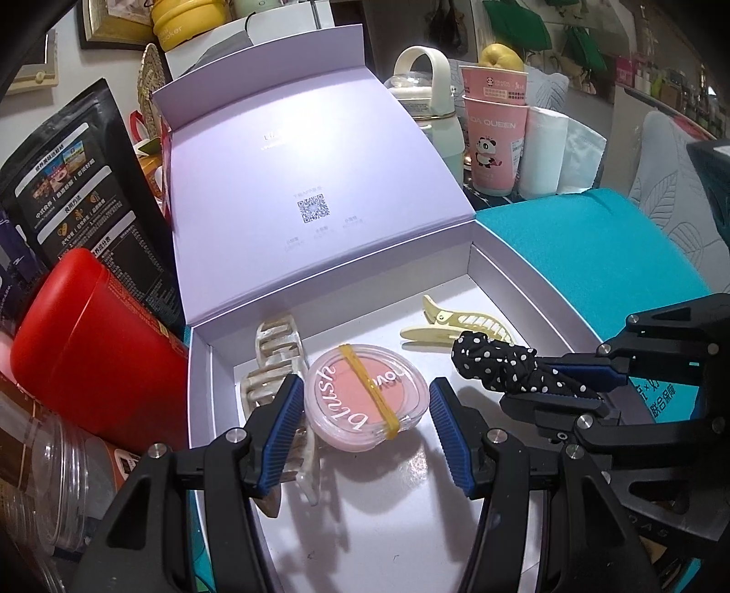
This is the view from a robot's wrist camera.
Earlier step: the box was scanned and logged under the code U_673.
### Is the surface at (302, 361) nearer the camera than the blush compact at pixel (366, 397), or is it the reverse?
blush compact at pixel (366, 397)

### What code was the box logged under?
The box was logged under the code U_673.

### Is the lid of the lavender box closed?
No, the lid is standing open.

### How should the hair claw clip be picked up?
Gently, without bending its teeth.

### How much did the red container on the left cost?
Can't tell from the photo.

